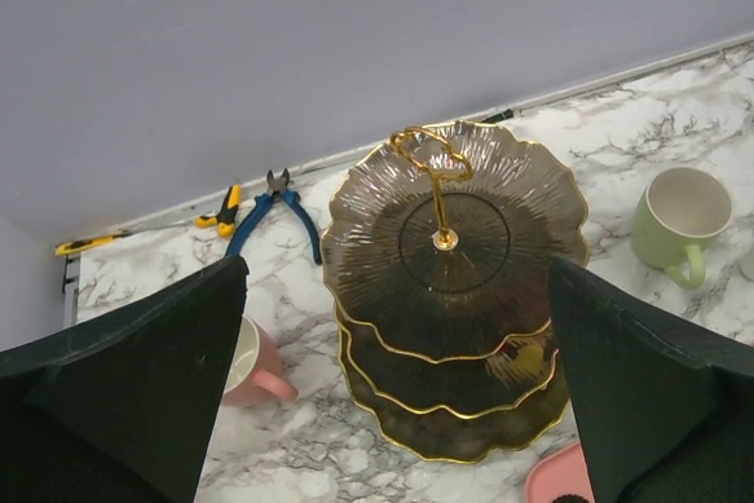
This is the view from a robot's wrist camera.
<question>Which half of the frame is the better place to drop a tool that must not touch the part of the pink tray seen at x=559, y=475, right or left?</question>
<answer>Left</answer>
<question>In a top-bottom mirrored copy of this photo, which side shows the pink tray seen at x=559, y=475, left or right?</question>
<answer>Right</answer>
